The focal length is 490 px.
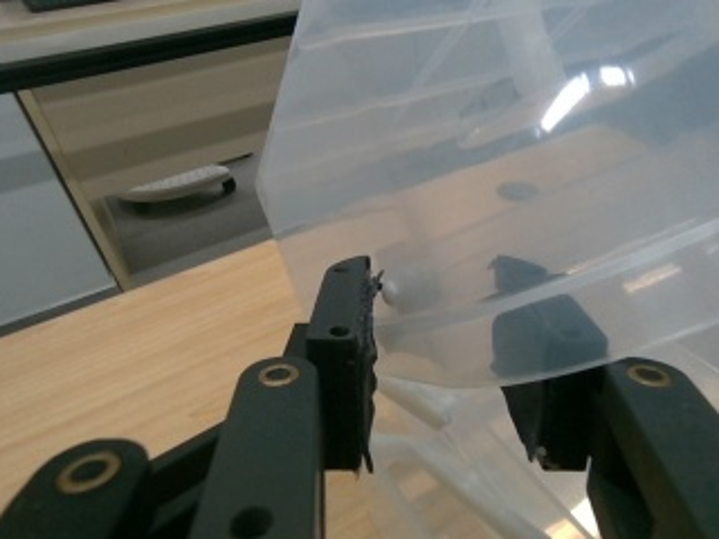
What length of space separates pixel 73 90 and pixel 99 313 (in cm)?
96.9

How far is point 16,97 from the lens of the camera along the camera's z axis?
3.649 ft

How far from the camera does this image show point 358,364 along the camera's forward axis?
0.080m

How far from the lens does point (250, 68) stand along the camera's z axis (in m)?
1.334

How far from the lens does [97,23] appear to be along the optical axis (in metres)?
1.119

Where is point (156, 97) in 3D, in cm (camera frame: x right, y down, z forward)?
(-51.8, -44.0, 126.0)

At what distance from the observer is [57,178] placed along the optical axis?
121.8 cm

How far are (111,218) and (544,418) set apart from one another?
2.043m

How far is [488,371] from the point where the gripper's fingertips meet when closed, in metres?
0.031

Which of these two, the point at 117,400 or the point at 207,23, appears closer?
the point at 117,400

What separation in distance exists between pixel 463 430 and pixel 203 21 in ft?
4.049

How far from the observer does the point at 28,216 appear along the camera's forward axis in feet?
4.015

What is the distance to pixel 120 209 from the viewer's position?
1922 mm

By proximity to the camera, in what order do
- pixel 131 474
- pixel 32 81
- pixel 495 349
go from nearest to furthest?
pixel 131 474
pixel 495 349
pixel 32 81

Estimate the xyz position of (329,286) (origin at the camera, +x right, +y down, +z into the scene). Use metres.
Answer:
(-0.006, 0.003, 0.101)

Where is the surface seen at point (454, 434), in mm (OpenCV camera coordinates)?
(60, 103, 300)

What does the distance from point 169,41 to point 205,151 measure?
0.462 metres

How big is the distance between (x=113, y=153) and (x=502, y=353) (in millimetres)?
1396

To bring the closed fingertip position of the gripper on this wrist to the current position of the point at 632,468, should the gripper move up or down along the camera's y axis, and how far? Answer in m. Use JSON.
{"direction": "down", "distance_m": 0.019}

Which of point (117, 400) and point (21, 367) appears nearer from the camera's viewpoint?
point (117, 400)

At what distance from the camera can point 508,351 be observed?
81mm

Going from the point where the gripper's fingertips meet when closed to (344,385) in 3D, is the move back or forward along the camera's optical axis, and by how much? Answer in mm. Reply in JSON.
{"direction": "back", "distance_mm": 33}

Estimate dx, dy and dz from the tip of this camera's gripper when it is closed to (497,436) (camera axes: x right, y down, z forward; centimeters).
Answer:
(6.8, 9.5, 17.8)

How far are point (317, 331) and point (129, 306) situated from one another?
418mm

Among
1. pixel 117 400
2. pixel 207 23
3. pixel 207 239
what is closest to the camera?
pixel 117 400

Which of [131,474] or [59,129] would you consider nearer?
[131,474]

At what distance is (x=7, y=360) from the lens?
0.407m
